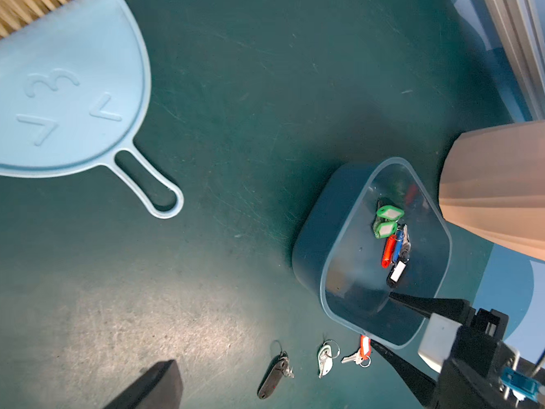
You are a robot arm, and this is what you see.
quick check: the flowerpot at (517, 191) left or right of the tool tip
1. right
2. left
1.
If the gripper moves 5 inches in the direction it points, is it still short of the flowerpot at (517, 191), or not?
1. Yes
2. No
1.
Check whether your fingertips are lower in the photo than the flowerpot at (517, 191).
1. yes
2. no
1.
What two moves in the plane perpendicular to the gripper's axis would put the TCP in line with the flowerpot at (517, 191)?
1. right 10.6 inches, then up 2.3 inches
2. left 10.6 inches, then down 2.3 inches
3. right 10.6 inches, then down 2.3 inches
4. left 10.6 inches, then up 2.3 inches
3.
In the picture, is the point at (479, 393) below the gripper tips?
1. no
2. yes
2.
